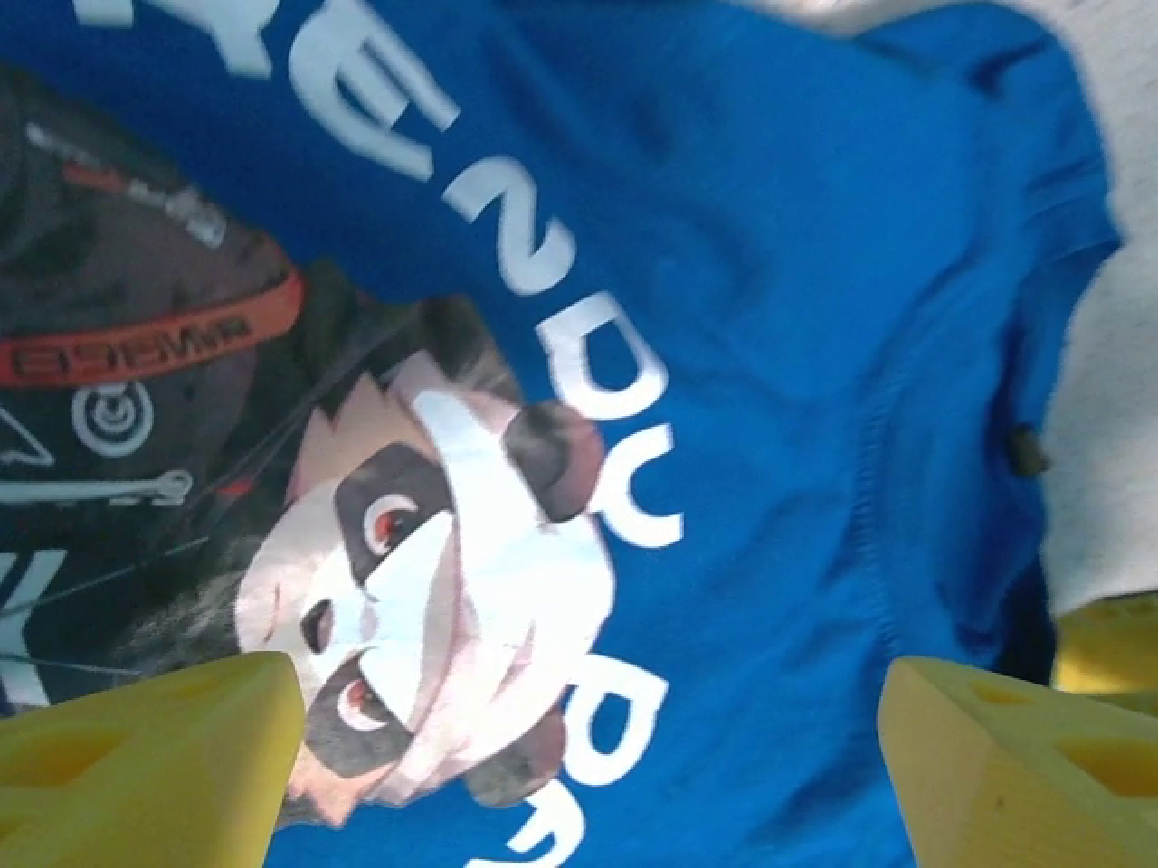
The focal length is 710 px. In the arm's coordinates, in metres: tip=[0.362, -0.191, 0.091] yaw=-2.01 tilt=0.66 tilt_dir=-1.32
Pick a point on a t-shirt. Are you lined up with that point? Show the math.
T-shirt: at (645, 315)
Going straight down, the gripper lands at: (451, 591)
Gap right in the image ≈ 0.048 m
Gap up in the image ≈ 0.057 m
Image right, in the arm's axes = (cos(yaw), sin(yaw)) = (cos(-2.01), sin(-2.01)) = (-0.425, -0.905)
Image up, in the arm's axes = (-sin(yaw), cos(yaw)) = (0.905, -0.425)
Move = gap right · image right + gap up · image up = 0.048 · (-0.425, -0.905) + 0.057 · (0.905, -0.425) = (0.031, -0.068) m
Goal = tip + move = (0.362, -0.191) + (0.031, -0.068) = (0.393, -0.259) m
Distance to move = √(0.031² + (-0.068)²) = 0.075 m
Lined up (within 0.02 m)? 0.075 ≥ 0.02, so no
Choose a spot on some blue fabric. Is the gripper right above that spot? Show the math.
Blue fabric: at (851, 235)
Going straight down, the gripper lands at: (451, 591)
Gap right in the image ≈ 0.121 m
Gap up in the image ≈ 0.082 m
Image right, in the arm's axes = (cos(yaw), sin(yaw)) = (cos(-2.01), sin(-2.01)) = (-0.425, -0.905)
Image up, in the arm's axes = (-sin(yaw), cos(yaw)) = (0.905, -0.425)
Move = gap right · image right + gap up · image up = 0.121 · (-0.425, -0.905) + 0.082 · (0.905, -0.425) = (0.023, -0.144) m
Goal = tip + move = (0.362, -0.191) + (0.023, -0.144) = (0.385, -0.335) m
Distance to move = √(0.023² + (-0.144)²) = 0.146 m
Lined up (within 0.02 m)? 0.146 ≥ 0.02, so no
